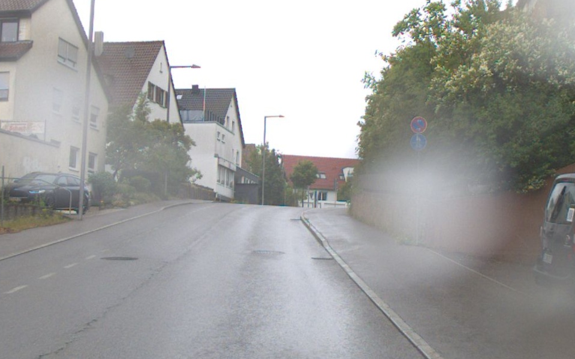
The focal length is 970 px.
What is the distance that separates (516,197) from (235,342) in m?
16.7

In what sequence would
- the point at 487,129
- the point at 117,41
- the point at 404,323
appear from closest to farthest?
the point at 404,323
the point at 487,129
the point at 117,41

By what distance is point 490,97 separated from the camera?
82.8ft

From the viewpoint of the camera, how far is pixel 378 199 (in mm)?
35830

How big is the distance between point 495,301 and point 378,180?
2380 centimetres

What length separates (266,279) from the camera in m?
16.0

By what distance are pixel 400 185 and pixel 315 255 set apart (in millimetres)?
9517

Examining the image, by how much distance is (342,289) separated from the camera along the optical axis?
14.8 m

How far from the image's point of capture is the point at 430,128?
89.0 feet

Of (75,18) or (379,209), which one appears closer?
(379,209)

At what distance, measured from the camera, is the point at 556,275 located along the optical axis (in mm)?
12969

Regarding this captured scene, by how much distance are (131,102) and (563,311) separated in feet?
158

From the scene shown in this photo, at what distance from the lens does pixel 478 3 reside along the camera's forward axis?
30516 millimetres

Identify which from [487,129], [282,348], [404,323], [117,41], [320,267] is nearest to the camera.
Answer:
[282,348]

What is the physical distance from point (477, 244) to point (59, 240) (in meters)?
10.6

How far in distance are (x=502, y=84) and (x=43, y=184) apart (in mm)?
16792

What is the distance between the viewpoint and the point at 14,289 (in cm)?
1368

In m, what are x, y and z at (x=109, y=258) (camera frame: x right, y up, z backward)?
(-3.51, -1.48, -19.06)

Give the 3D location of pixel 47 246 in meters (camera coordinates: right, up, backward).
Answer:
(-5.39, -1.43, -21.67)

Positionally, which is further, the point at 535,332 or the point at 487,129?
the point at 487,129

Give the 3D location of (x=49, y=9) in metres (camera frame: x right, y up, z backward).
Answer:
(-12.56, 8.52, -51.16)

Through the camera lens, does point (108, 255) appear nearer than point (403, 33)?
Yes

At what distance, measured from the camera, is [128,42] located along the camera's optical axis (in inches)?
2911
